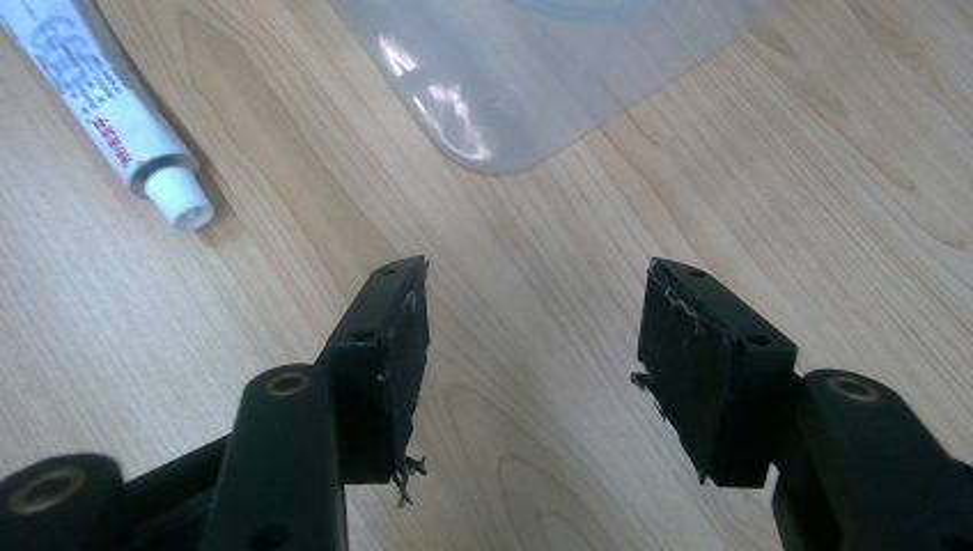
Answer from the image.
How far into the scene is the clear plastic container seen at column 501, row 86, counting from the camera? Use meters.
0.205 meters.

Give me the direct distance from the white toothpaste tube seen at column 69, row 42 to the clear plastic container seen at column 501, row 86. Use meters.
Best guess: 0.150 meters.

